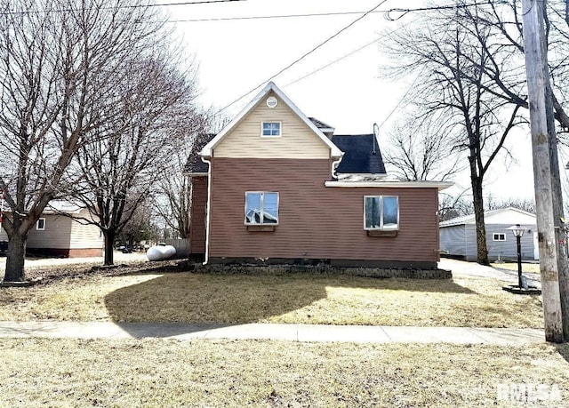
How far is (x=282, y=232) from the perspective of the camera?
13164 mm

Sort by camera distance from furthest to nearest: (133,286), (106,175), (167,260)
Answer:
(167,260)
(106,175)
(133,286)

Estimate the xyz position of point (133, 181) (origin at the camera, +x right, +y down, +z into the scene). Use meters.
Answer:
(-5.61, -0.83, 13.44)

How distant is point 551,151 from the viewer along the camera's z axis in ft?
20.8

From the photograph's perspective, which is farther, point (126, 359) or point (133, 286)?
point (133, 286)

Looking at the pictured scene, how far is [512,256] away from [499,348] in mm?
25589

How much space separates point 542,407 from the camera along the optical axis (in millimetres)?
3521

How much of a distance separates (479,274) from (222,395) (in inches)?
584

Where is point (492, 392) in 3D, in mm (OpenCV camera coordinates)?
(2204, 1992, 3812)

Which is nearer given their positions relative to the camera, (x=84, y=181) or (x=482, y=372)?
(x=482, y=372)

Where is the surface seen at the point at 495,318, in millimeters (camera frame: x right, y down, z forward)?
(4304, 2338, 7352)

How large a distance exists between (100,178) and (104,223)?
204 inches

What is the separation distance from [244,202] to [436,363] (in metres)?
9.46

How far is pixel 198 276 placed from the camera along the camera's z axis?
12086 mm

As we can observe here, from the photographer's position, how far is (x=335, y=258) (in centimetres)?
1307

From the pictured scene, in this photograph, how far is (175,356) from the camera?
4770 mm

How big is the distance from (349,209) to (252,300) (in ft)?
19.8

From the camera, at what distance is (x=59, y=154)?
11484 millimetres

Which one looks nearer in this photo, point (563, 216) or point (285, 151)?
point (563, 216)

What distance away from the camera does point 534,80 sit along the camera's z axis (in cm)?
603

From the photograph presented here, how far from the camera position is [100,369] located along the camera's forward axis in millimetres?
4309

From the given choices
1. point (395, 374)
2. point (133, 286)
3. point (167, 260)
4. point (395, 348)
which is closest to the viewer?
point (395, 374)

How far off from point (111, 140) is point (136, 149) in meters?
1.41
